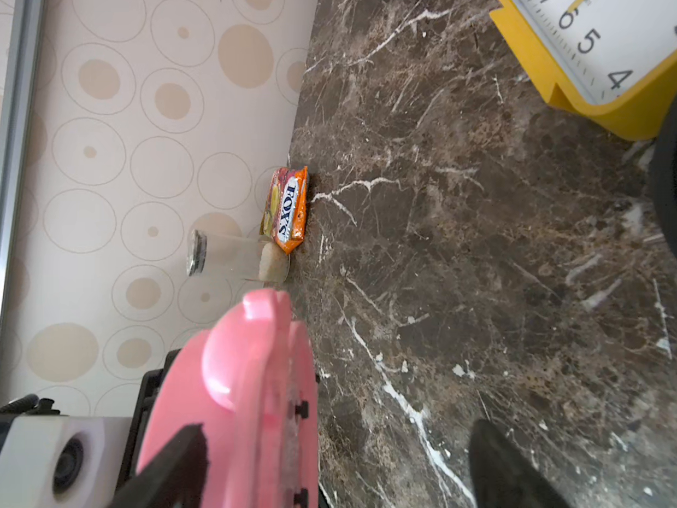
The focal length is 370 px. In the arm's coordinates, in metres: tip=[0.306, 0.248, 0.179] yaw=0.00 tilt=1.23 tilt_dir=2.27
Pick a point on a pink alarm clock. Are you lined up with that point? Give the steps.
Pink alarm clock: pixel (252, 419)
Spot straight below the gripper: (339, 441)
Gap right in the picture ≈ -0.001 m
Gap up in the picture ≈ 0.006 m
Picture right, in the arm's axes = (cos(yaw), sin(yaw)) = (cos(0.00), sin(0.00)) = (1.000, 0.000)
Picture up, in the arm's axes = (-sin(yaw), cos(yaw)) = (0.000, 1.000)
Move = gap right · picture right + gap up · picture up = -0.001 · (1.000, 0.000) + 0.006 · (0.000, 1.000) = (-0.001, 0.006) m
Target = tip + move = (0.306, 0.248) + (-0.001, 0.006) = (0.305, 0.254) m
Distance to move = √((-0.001)² + 0.006²) = 0.006 m
Lined up (within 0.02 m)? 0.006 < 0.02, so yes
